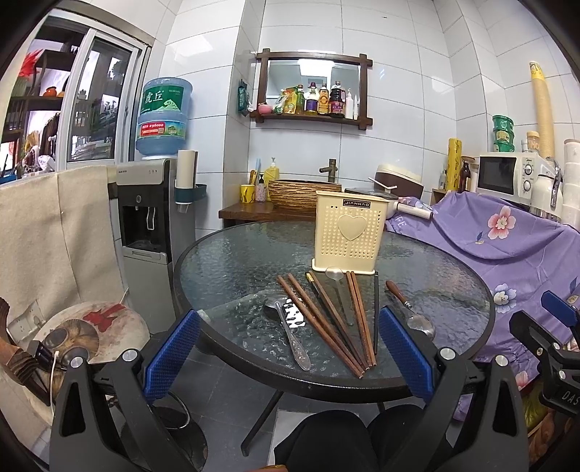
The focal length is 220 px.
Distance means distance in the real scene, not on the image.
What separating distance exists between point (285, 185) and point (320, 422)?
93.3 cm

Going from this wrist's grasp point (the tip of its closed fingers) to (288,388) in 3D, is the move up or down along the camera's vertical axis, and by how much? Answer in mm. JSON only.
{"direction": "down", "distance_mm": 117}

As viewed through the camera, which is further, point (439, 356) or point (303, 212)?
point (303, 212)

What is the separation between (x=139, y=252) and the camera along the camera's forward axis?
35.17 inches

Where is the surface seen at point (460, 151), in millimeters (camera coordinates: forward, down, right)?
(1028, -598, 1103)

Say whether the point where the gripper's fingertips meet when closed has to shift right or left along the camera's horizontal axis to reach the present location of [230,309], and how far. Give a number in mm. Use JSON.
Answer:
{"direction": "left", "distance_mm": 86}

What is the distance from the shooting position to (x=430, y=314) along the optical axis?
303mm

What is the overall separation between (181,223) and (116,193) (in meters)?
0.39

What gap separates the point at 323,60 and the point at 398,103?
586 mm

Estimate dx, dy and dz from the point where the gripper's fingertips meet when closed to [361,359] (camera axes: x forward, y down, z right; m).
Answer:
(0.091, 0.097, 0.083)

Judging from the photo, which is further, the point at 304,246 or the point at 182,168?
the point at 182,168

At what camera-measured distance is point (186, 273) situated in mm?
403

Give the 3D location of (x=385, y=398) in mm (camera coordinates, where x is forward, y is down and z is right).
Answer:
(179, 165, 103)

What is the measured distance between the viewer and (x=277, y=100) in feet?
4.11

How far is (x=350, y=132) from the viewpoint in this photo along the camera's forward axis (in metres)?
1.27

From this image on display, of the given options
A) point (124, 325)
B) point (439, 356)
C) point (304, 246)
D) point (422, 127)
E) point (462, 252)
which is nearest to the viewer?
point (439, 356)

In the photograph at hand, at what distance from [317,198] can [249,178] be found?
3.516 ft

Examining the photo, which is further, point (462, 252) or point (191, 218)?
point (191, 218)

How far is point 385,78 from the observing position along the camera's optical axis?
3.637ft

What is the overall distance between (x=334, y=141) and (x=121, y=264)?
1.45 meters

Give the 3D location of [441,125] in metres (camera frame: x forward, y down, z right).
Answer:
(1.152, -0.850, 1.091)

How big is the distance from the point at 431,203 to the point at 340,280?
135.1cm

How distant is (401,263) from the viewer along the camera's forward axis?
513 mm

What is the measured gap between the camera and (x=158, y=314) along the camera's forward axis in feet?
3.26

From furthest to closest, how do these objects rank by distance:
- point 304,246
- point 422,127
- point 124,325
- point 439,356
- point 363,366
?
point 422,127
point 304,246
point 124,325
point 363,366
point 439,356

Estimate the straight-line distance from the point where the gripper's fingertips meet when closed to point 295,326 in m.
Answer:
0.17

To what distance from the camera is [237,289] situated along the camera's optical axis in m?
0.37
